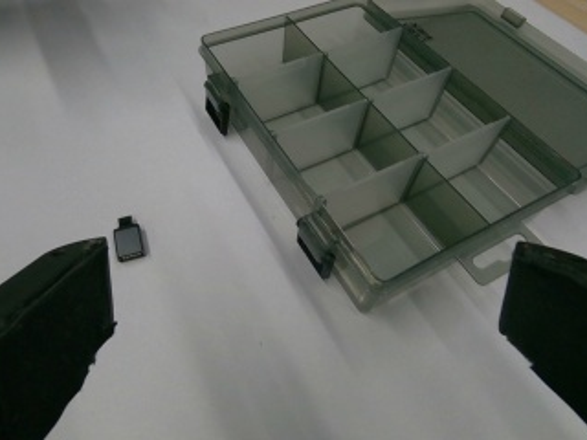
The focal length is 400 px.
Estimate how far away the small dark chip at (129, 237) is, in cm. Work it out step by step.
True span: about 1.6 cm
Endpoints: (113, 240), (142, 236)
Apparent span = sqrt((142 - 113)^2 + (240 - 236)^2) = 29 px
Distance = focal length * true span / apparent span = 400 * 1.6 / 29 = 22.1 cm
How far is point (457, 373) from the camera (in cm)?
19.0
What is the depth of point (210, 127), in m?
0.274
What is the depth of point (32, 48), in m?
0.317
